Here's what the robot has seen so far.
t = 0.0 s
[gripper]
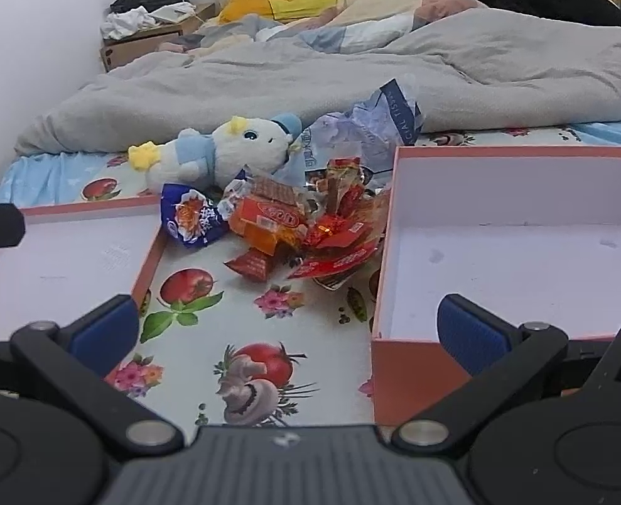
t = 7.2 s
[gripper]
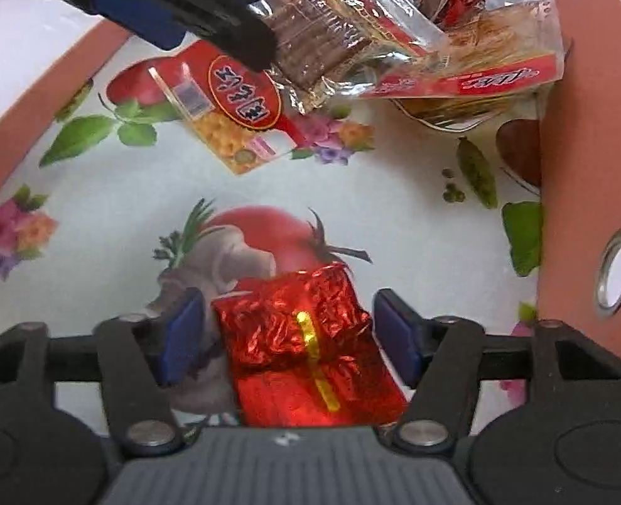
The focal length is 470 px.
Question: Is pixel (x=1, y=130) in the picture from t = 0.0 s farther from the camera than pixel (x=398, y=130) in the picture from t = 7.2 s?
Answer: Yep.

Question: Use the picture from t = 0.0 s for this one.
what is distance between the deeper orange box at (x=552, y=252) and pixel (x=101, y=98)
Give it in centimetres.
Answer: 89.0 centimeters.

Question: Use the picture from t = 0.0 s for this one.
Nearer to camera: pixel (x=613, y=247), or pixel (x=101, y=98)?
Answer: Pixel (x=613, y=247).

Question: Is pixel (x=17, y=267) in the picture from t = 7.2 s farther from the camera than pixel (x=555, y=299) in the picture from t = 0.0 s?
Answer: Nope.

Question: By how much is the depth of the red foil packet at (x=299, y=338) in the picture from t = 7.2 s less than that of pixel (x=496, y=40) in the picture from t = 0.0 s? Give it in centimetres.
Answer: 74.6 centimeters.

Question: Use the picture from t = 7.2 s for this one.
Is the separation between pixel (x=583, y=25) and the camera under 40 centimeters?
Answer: Yep.

